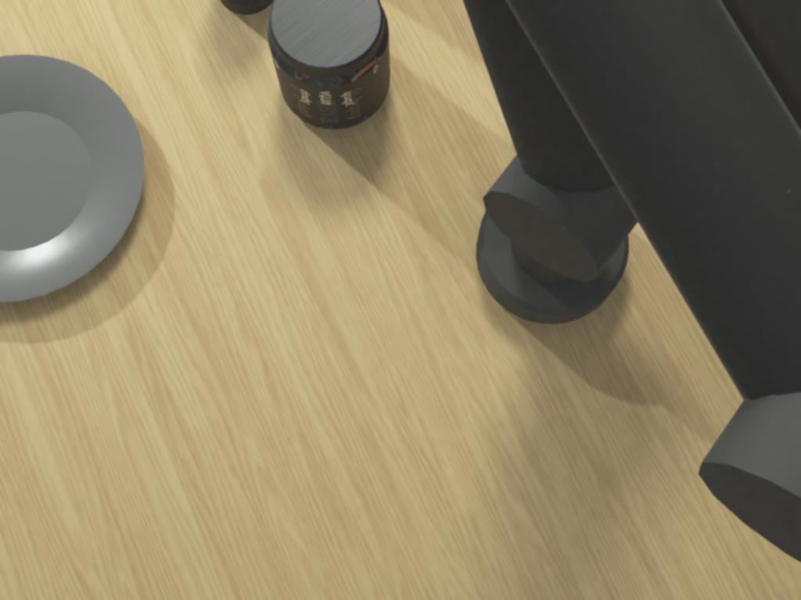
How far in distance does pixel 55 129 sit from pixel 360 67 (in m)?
0.259

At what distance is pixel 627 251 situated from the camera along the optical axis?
750 mm

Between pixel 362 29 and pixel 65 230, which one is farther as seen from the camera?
pixel 65 230

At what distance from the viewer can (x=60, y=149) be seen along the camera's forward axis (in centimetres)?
80.3

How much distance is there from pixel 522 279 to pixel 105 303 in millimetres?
317

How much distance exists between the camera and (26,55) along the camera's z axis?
2.660ft

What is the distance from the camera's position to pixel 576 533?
0.730m

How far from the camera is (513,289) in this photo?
0.740 meters

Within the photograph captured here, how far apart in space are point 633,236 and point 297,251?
0.853 feet

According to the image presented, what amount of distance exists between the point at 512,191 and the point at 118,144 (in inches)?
13.96

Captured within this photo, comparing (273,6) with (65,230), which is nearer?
(273,6)

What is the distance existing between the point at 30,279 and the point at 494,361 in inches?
13.99

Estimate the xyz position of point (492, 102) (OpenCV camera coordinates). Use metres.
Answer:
(0.074, -0.159, 0.815)

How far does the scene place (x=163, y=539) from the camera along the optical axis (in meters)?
0.731

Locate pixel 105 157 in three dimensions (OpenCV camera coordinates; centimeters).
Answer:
(-23.1, -11.2, 79.5)

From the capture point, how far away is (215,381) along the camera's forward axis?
760 millimetres

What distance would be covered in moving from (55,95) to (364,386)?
0.340 metres

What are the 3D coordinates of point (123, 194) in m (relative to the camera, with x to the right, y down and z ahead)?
(-0.213, -0.082, 0.783)

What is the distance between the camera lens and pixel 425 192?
2.613 ft

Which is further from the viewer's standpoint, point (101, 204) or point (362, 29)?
point (101, 204)

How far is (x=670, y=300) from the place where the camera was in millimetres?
774
